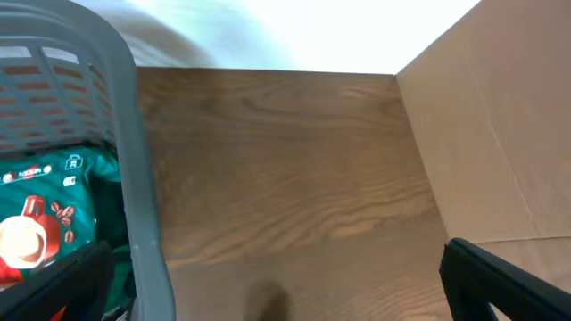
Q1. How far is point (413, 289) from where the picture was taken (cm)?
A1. 54.5 centimeters

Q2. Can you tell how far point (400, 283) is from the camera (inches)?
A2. 21.2 inches

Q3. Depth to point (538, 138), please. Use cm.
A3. 44.6 centimeters

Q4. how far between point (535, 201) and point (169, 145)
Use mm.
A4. 602 millimeters

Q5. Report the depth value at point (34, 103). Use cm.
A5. 29.2 centimeters

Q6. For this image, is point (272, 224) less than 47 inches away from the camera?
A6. yes

